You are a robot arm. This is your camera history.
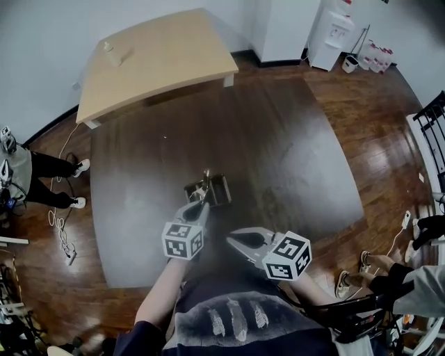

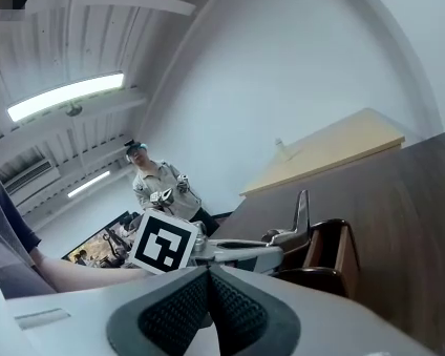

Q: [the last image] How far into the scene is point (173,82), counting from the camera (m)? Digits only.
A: 2.14
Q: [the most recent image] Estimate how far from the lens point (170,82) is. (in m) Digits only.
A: 2.17
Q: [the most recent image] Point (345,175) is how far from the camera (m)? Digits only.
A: 0.51
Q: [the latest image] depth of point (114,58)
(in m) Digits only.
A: 1.58
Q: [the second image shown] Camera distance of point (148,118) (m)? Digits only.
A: 2.91
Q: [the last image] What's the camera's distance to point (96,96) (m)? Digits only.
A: 1.94
